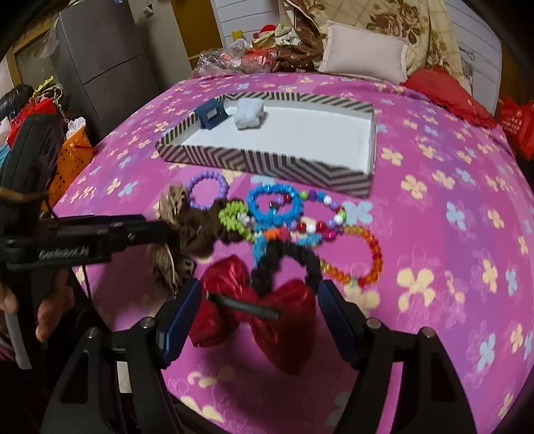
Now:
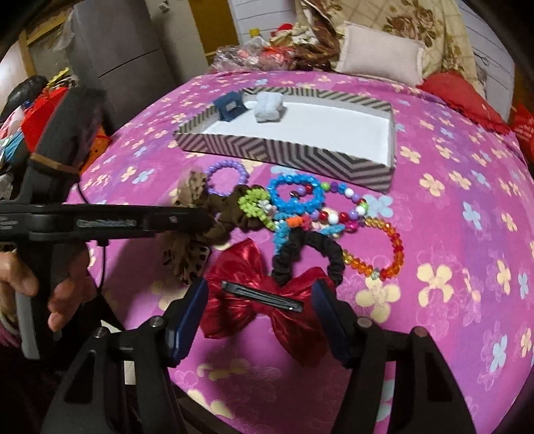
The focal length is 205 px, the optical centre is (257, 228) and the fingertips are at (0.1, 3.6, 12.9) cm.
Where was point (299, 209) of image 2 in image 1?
[277, 221]
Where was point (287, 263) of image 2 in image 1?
[266, 275]
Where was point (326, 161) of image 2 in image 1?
[304, 169]
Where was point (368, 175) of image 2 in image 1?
[347, 182]
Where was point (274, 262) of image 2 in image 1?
[253, 274]
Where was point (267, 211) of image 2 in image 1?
[245, 224]
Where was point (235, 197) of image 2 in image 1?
[215, 211]
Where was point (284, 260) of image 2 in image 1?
[262, 273]
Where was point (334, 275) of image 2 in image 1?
[313, 284]
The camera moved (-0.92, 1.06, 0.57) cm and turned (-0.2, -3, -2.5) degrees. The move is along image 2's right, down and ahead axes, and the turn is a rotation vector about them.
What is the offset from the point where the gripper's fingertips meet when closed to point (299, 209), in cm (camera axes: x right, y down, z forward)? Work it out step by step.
Same point in image 1: (277, 221)
Lens distortion: small
Corrected for the turn = (277, 221) rotated by (0.2, 3, 2.5) degrees = (288, 221)
Parallax in y = 221 - 209 = 12 px
Pixels from centre = 221 - 228 = -7 px
Depth = (focal length * move down - pixels from centre * move ahead) / parallax = (205 * 1.06 - (-7) * 0.57) / 12 = (217.3 - (-3.99)) / 12 = 221.29 / 12 = 18.4 cm
Right of the camera = (x - centre x) * depth / focal length = (299 - 257) * 18.4 / 205 = 3.8 cm
Down from the camera = (y - centre y) * depth / focal length = (209 - 228) * 18.4 / 205 = -1.7 cm
Offset = (right, down, depth) - fingertips = (3.8, -1.7, 18.4) - (0.1, 3.6, 12.9) = (3.7, -5.3, 5.5) cm
Would the fingertips close on that exact spot? no
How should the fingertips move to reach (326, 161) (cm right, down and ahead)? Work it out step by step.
Same point in image 1: (304, 169)
Lens distortion: small
Corrected for the turn = (304, 169) rotated by (0.2, 3, 2.5) degrees = (318, 170)
Parallax in y = 170 - 161 = 9 px, too small to triangulate
Depth by eye ~ 20.0 cm
Right of the camera ~ 7.3 cm
Down from the camera ~ -7.1 cm
Offset = (right, down, depth) - fingertips = (7.3, -7.1, 20.0) - (0.1, 3.6, 12.9) = (7.2, -10.7, 7.1) cm
Would the fingertips close on that exact spot? no
